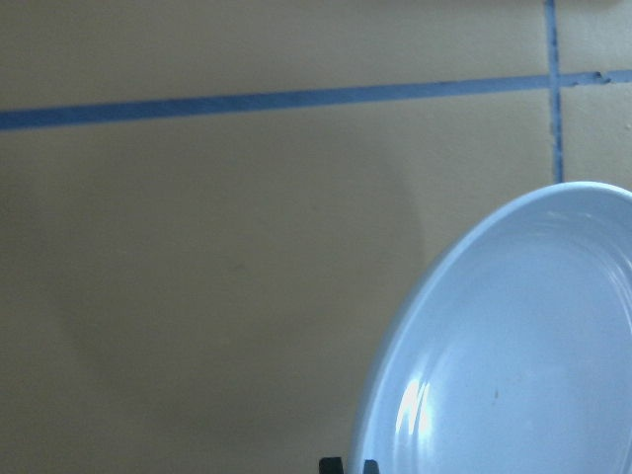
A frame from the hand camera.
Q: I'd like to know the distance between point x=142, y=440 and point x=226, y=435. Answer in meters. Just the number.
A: 0.047
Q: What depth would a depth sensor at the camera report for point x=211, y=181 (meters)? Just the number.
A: 0.256
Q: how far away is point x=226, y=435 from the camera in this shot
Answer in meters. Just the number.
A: 0.272
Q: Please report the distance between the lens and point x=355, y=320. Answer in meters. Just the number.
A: 0.296
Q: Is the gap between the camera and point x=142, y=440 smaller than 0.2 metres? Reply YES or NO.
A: NO
